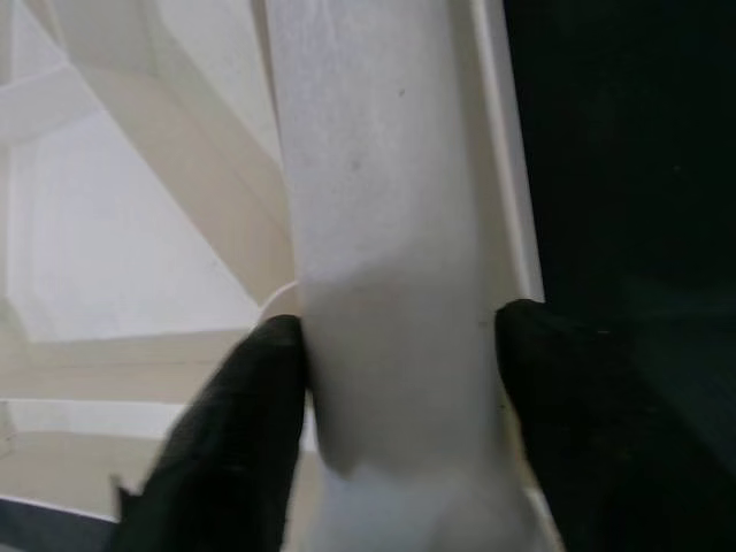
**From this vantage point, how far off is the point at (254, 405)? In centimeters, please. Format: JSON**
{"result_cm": 7.1}

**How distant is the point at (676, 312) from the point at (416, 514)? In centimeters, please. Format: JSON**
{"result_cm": 10.3}

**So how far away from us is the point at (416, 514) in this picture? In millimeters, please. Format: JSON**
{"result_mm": 82}

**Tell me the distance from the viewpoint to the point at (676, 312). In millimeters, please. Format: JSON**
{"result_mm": 137}

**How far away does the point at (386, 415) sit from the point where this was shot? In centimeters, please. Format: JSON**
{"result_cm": 8.4}

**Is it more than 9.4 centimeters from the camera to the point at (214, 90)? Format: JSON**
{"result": true}

